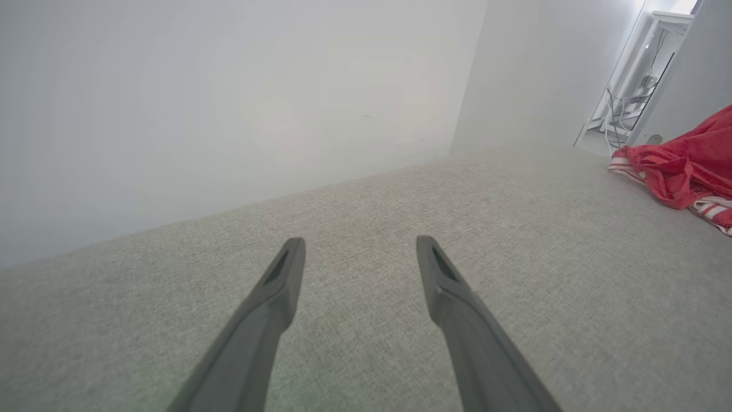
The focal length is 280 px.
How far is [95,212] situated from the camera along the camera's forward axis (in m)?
0.323

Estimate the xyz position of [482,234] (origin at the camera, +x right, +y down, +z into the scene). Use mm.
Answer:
(98, 29, 232)

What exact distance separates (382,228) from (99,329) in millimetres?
191

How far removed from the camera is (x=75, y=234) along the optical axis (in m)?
0.319

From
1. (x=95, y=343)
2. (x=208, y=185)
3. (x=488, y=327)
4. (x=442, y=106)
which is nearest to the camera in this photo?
(x=488, y=327)

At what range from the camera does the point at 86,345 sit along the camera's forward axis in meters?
0.142

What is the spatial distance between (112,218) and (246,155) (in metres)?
0.178

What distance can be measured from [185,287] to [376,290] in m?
0.122

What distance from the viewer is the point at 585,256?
21.5 cm

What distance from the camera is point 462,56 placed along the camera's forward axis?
557 millimetres

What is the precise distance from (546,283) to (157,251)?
0.283 metres

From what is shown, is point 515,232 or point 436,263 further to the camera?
point 515,232

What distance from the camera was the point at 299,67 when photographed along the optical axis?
1.253ft

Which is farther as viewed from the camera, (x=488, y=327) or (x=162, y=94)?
(x=162, y=94)

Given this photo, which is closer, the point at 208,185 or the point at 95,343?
the point at 95,343

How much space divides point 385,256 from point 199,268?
0.428ft

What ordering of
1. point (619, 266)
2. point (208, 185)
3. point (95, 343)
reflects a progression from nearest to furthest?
point (95, 343)
point (619, 266)
point (208, 185)

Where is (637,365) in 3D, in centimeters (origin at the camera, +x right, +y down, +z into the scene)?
(15.0, 9.1, 14.4)

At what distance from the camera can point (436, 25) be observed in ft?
1.581

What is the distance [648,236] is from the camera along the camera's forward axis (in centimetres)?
24.8

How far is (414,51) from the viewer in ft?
1.573

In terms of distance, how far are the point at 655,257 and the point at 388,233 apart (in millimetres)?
223

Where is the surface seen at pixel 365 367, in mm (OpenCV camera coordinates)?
(1, 83, 138)
